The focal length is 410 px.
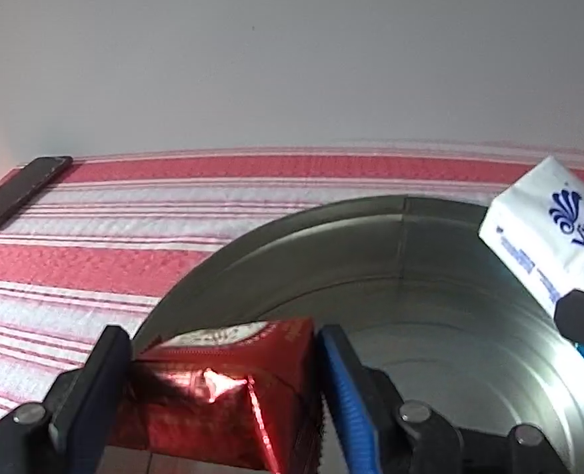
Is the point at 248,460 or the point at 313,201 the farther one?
the point at 313,201

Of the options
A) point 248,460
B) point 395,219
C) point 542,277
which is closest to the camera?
point 248,460

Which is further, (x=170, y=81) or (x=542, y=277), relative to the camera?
(x=170, y=81)

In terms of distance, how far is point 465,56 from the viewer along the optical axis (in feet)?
1.25

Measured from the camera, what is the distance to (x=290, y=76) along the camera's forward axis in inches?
15.96

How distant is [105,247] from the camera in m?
0.30

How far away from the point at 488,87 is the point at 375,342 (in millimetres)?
334

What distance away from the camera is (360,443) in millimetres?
77

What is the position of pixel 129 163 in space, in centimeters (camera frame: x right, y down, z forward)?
(-18.4, -8.4, 43.2)

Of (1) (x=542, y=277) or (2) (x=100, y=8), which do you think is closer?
(1) (x=542, y=277)

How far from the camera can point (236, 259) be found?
0.20 m

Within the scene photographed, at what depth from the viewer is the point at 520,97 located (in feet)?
1.31

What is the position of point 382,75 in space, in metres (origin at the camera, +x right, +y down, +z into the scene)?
(0.100, -0.168, 0.400)

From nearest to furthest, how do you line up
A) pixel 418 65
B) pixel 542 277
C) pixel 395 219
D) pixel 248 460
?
pixel 248 460, pixel 542 277, pixel 395 219, pixel 418 65

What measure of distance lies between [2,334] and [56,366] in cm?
6.1

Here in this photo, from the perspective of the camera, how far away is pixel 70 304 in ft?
0.83

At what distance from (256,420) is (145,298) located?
0.20 metres

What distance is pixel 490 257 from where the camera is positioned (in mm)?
225

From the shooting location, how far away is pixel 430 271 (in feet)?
0.78

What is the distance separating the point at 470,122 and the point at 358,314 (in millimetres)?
307

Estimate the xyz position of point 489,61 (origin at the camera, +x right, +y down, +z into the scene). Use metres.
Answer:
(0.224, -0.187, 0.380)

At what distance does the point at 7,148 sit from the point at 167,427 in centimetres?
53.7
